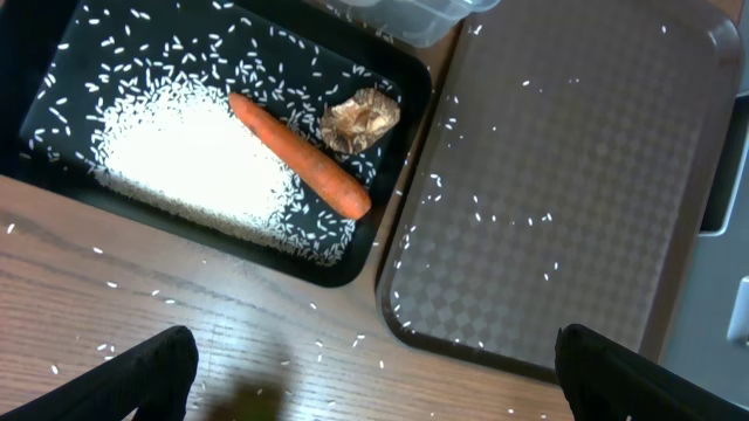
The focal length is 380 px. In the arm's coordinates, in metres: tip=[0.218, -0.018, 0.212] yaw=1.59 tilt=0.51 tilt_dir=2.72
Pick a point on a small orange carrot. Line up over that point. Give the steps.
Small orange carrot: pixel (331, 181)
Going straight down, the gripper lands at: (311, 253)
Gap right in the picture ≈ 0.012 m
Gap up in the picture ≈ 0.057 m
Picture right, in the arm's axes = (cos(yaw), sin(yaw)) = (cos(1.59), sin(1.59)) = (-0.019, 1.000)
Picture up, in the arm's axes = (-sin(yaw), cos(yaw)) = (-1.000, -0.019)
Move = gap right × picture right + gap up × picture up = 0.012 × (-0.019, 1.000) + 0.057 × (-1.000, -0.019) = (-0.057, 0.011) m
Goal = tip + move = (0.218, -0.018) + (-0.057, 0.011) = (0.161, -0.007) m
Length of the move = √((-0.057)² + 0.011²) = 0.058 m
Already lined up (within 0.02 m)? 0.058 ≥ 0.02, so no
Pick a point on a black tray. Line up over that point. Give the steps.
Black tray: pixel (40, 23)
Going straight down, the gripper lands at: (311, 253)
Gap right in the picture ≈ -0.185 m
Gap up in the picture ≈ 0.160 m
Picture right, in the arm's axes = (cos(yaw), sin(yaw)) = (cos(1.59), sin(1.59)) = (-0.019, 1.000)
Picture up, in the arm's axes = (-sin(yaw), cos(yaw)) = (-1.000, -0.019)
Move = gap right × picture right + gap up × picture up = -0.185 × (-0.019, 1.000) + 0.160 × (-1.000, -0.019) = (-0.156, -0.188) m
Goal = tip + move = (0.218, -0.018) + (-0.156, -0.188) = (0.062, -0.206) m
Length of the move = √((-0.156)² + (-0.188)²) = 0.244 m
Already lined up (within 0.02 m)? 0.244 ≥ 0.02, so no
